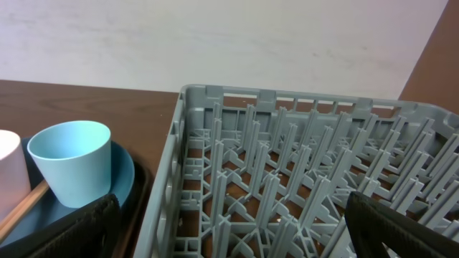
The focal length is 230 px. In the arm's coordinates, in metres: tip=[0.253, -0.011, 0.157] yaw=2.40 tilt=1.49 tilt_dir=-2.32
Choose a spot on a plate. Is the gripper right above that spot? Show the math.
Plate: at (48, 211)
Spot straight below the gripper: below the picture
Offset right in the picture ≈ -0.194 m
Offset up in the picture ≈ 0.117 m
Picture right, in the arm's axes = (cos(yaw), sin(yaw)) = (cos(2.40), sin(2.40)) = (-0.737, 0.675)
Picture up, in the arm's axes = (-sin(yaw), cos(yaw)) = (-0.675, -0.737)
Move = offset right · picture right + offset up · picture up = -0.194 · (-0.737, 0.675) + 0.117 · (-0.675, -0.737) = (0.064, -0.217) m
Goal = tip + move = (0.253, -0.011) + (0.064, -0.217) = (0.317, -0.228) m
Length of the move = √(0.064² + (-0.217)²) = 0.226 m
Lined up (within 0.02 m)? 0.226 ≥ 0.02, so no
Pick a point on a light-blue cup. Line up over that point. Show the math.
Light-blue cup: at (69, 149)
Spot straight below the gripper: below the picture
Offset right in the picture ≈ -0.185 m
Offset up in the picture ≈ 0.163 m
Picture right, in the arm's axes = (cos(yaw), sin(yaw)) = (cos(2.40), sin(2.40)) = (-0.737, 0.675)
Picture up, in the arm's axes = (-sin(yaw), cos(yaw)) = (-0.675, -0.737)
Move = offset right · picture right + offset up · picture up = -0.185 · (-0.737, 0.675) + 0.163 · (-0.675, -0.737) = (0.026, -0.245) m
Goal = tip + move = (0.253, -0.011) + (0.026, -0.245) = (0.279, -0.256) m
Length of the move = √(0.026² + (-0.245)²) = 0.246 m
Lined up before the move (within 0.02 m)? 0.246 ≥ 0.02, so no
